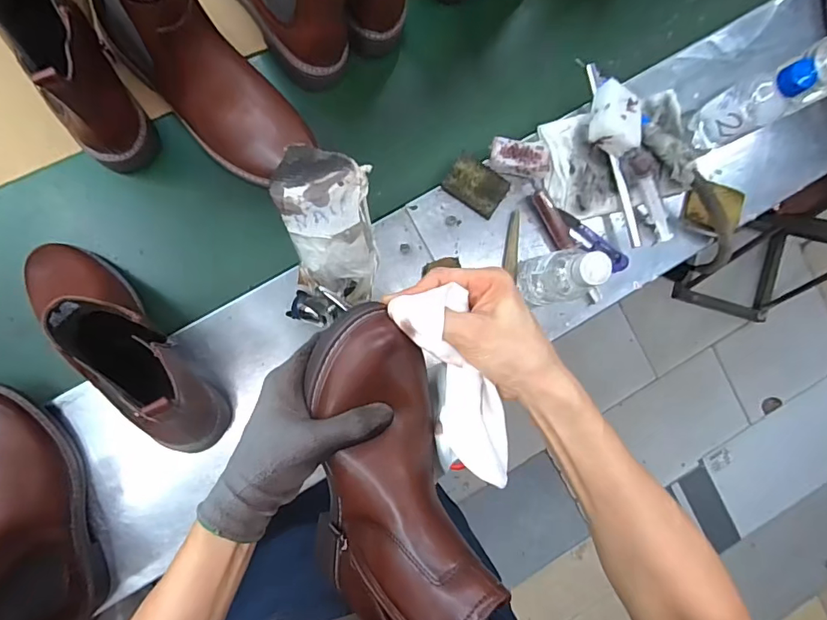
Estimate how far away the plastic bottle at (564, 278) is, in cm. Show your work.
Edges: (517, 284), (612, 267)
Actual size ≈ 10.4 cm
Apparent size = √((612 − 517)² + (284 − 267)²) = 97 px
Focal length ≈ 480 px
Distance = focal length × actual size / apparent size = 480 × 10.4 / 97 = 51.5 cm
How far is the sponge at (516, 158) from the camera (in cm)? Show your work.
Edges: (489, 156), (551, 161)
Actual size ≈ 7.0 cm
Apparent size = √((551 − 489)² + (161 − 156)²) = 62 px
Distance = focal length × actual size / apparent size = 480 × 7.0 / 62 = 54.2 cm
